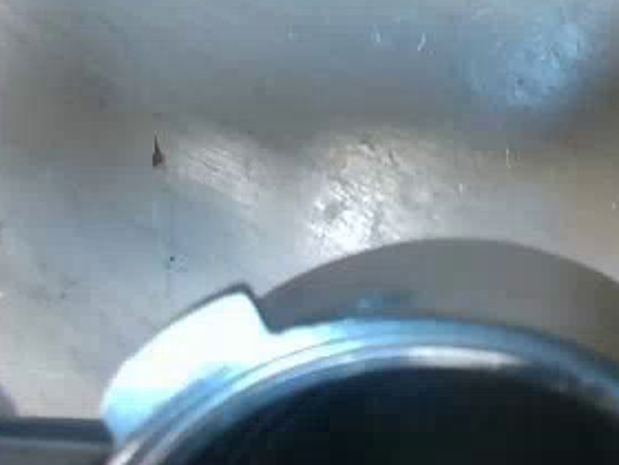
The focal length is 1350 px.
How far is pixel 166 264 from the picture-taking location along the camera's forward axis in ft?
0.899

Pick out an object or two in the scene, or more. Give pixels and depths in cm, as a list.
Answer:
- table (578, 21): 23.9 cm
- metal holder (423, 353): 9.6 cm

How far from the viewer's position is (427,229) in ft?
0.838

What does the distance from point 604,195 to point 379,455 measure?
0.437 ft

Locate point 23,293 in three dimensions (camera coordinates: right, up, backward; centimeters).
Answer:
(-5.9, -1.3, -28.5)

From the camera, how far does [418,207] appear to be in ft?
0.836

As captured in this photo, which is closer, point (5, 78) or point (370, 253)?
point (370, 253)

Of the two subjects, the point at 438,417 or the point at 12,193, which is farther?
the point at 12,193

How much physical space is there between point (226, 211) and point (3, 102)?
51 millimetres

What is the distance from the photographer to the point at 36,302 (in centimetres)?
28.5

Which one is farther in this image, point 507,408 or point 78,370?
point 78,370

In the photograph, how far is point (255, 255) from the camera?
26.7 centimetres

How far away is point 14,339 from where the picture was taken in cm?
28.9

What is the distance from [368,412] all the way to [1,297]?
0.180m

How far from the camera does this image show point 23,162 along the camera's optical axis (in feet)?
0.915

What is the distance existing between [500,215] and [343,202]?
31 mm

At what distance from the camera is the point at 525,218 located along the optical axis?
0.249 m

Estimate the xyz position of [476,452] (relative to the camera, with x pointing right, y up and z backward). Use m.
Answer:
(0.015, -0.020, -0.121)
